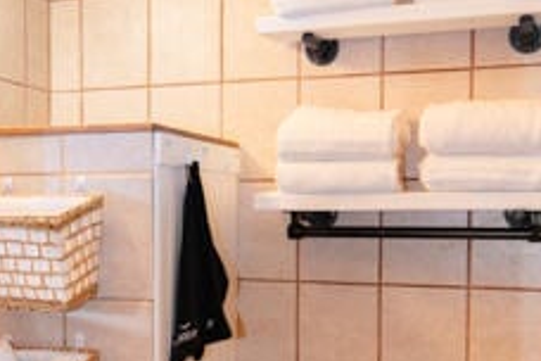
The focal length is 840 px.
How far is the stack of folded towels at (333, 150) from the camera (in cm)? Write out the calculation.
Opposite edges: (275, 148), (406, 148)
True size ≈ 29.2 cm
Apparent size = 406 − 275 = 131 px
Depth = focal length × true size ÷ apparent size = 840 × 29.2 ÷ 131 = 187.2 cm
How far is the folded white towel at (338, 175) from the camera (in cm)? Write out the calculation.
Opposite edges: (275, 178), (401, 176)
True size ≈ 28.3 cm
Apparent size = √((401 − 275)² + (178 − 176)²) = 126 px
Depth = focal length × true size ÷ apparent size = 840 × 28.3 ÷ 126 = 188.7 cm
